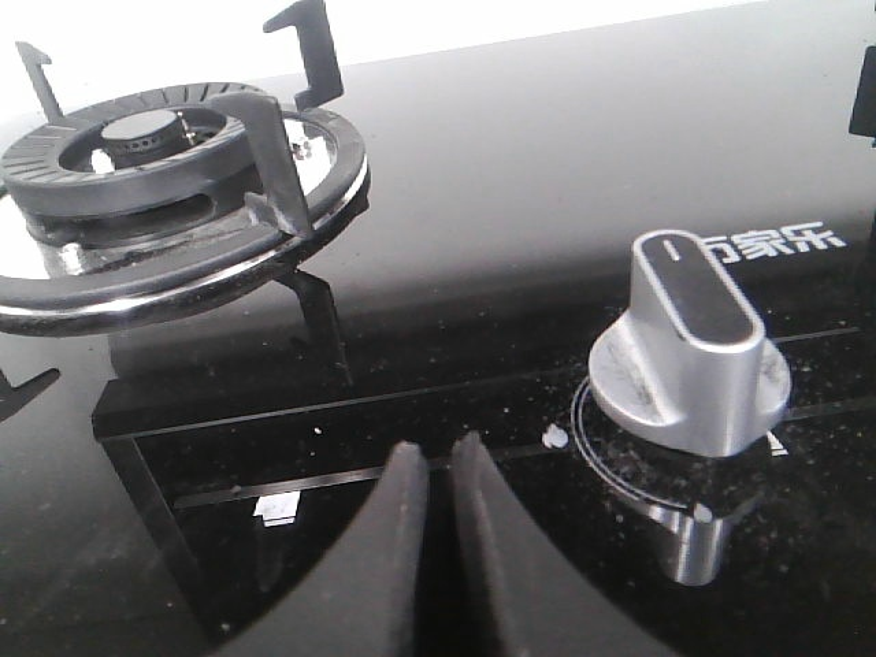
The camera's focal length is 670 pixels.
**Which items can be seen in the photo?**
The photo shows a gas burner with pan supports, a silver knob, a glossy black stove top, white lettering and the tips of a dark gripper.

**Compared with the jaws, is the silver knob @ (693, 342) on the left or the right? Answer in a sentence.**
I'm going with right.

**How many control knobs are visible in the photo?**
There is one control knob visible.

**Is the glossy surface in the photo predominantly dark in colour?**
Yes, it is.

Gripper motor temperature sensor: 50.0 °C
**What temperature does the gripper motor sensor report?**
50.0 °C

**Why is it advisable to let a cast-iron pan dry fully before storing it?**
Moisture left on cast iron can cause it to rust.

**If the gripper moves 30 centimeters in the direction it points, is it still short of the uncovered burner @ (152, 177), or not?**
no

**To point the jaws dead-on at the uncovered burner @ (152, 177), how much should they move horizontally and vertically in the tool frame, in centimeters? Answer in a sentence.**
I'd say 11.1 centimeters to the left and 2.3 centimeters up.

